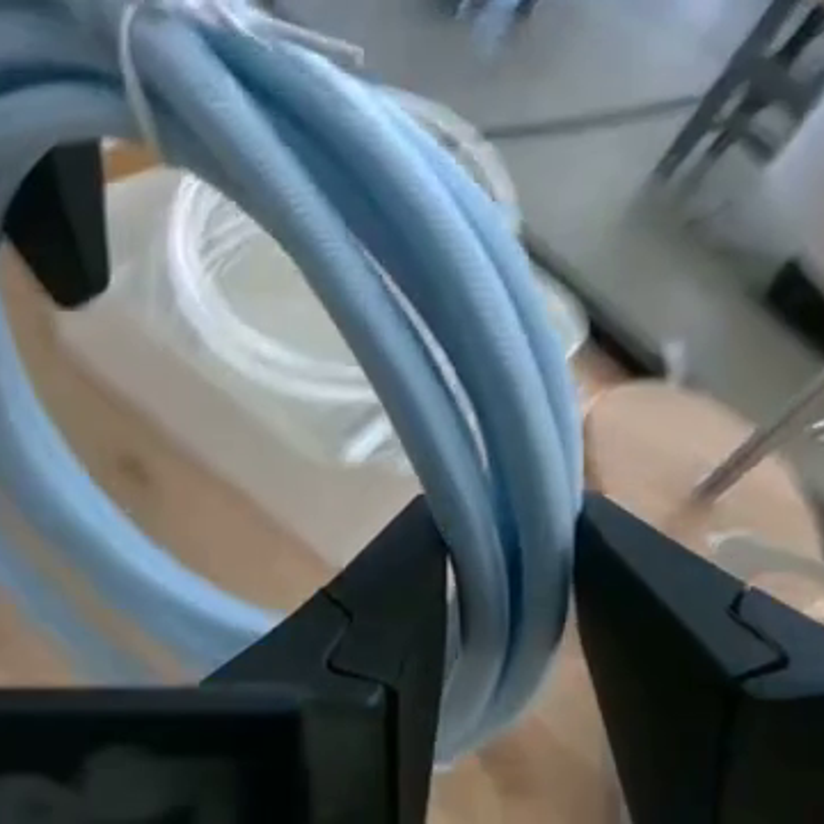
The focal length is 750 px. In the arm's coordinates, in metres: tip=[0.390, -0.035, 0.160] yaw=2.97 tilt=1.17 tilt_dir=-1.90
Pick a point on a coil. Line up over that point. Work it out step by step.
Coil: at (500, 518)
Spot straight below the gripper: (525, 538)
Error right in the picture: about -0.009 m
Error up in the picture: about -0.007 m, after correcting for the viewing angle (in raw pixels, the point is above the landing spot)
Picture right, in the arm's axes = (cos(yaw), sin(yaw)) = (cos(2.97), sin(2.97)) = (-0.985, 0.171)
Picture up, in the arm's axes = (-sin(yaw), cos(yaw)) = (-0.171, -0.985)
Move = error right * picture right + error up * picture up = -0.009 * (-0.985, 0.171) + (-0.007) * (-0.171, -0.985) = (0.010, 0.005) m
Target = tip + move = (0.390, -0.035) + (0.010, 0.005) = (0.400, -0.030) m
Distance to move = sqrt(0.010^2 + 0.005^2) = 0.011 m
Lined up before the move (within 0.02 m)? 0.011 < 0.02, so yes
